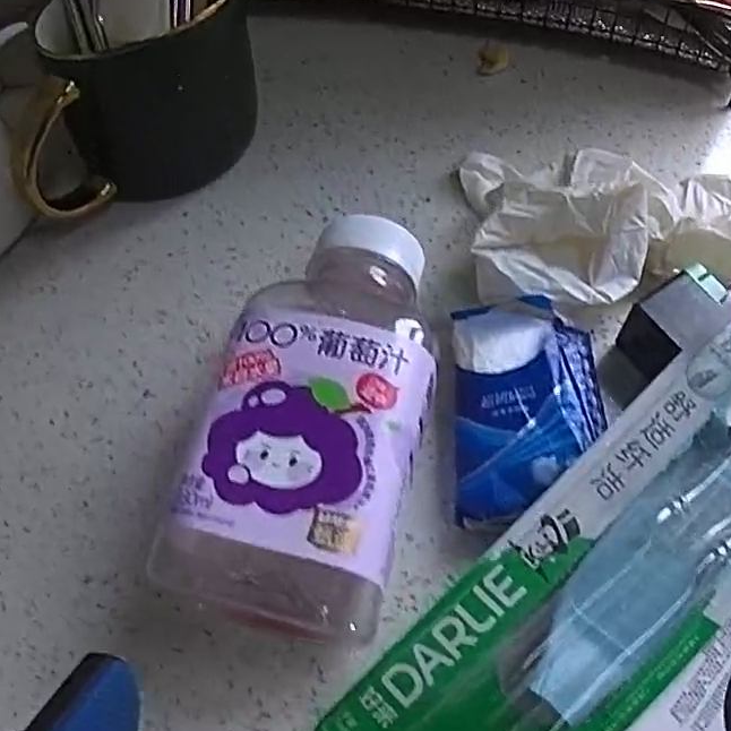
<question>Which edge should a side-to-side scan start from, left or right, if the purple juice bottle at (280, 525) is meant to come after the green DARLIE pack?
[A] right
[B] left</question>
<answer>A</answer>
<question>Moving a pointer leftward across the image, is the purple juice bottle at (280, 525) reached after the green DARLIE pack?
[A] no
[B] yes</question>
<answer>B</answer>
